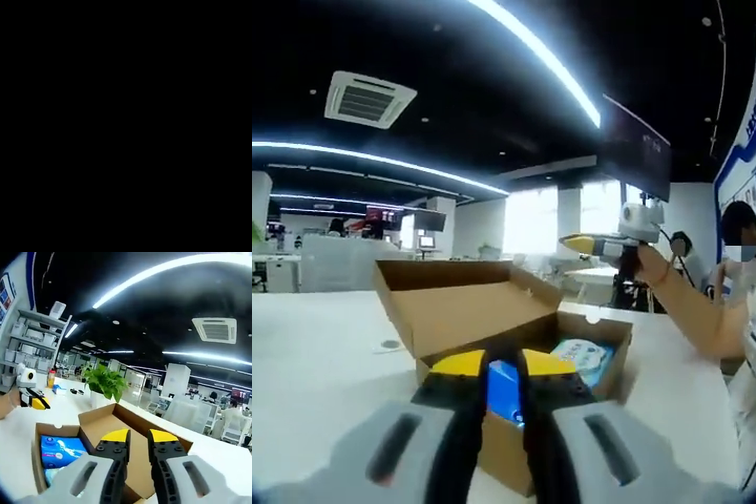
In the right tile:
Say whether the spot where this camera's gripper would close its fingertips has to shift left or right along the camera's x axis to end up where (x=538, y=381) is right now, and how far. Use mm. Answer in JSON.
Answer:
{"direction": "right", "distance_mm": 20}

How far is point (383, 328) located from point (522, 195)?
5271 mm

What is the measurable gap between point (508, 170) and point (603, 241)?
469.9cm

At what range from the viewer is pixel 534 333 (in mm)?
350

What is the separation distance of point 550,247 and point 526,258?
2.130 ft

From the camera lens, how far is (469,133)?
3.001 m

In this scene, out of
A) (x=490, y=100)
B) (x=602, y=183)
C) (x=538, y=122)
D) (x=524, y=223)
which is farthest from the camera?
(x=524, y=223)

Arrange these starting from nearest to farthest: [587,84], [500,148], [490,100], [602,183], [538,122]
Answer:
[587,84]
[490,100]
[538,122]
[500,148]
[602,183]

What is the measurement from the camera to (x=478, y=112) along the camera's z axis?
2.461 meters

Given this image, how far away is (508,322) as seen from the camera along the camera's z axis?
326mm

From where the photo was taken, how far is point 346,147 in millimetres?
2700

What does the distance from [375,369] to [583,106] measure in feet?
8.771

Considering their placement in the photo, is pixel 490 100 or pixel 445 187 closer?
pixel 490 100

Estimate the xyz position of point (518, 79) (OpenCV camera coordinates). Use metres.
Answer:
(0.163, -1.841, 1.824)

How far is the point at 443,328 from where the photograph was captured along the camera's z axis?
0.259 meters

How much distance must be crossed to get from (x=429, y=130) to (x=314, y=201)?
13.211 ft

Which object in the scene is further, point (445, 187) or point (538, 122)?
point (445, 187)

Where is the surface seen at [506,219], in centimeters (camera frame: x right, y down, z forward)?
(6.9, -84.3, 559.8)

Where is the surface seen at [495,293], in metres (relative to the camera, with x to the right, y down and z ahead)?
(-0.017, 0.079, 0.417)

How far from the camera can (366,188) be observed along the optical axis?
484.7 cm

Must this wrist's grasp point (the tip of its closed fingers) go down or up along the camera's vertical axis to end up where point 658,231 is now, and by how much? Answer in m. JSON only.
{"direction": "up", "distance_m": 0.089}

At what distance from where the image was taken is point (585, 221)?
15.230ft

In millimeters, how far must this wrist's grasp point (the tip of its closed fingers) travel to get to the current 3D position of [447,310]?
202

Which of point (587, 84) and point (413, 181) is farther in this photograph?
point (413, 181)

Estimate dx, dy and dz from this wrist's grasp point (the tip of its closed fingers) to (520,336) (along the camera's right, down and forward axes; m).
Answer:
(0.031, 0.077, 0.198)

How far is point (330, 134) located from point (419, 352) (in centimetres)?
370.9

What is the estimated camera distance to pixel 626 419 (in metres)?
0.046
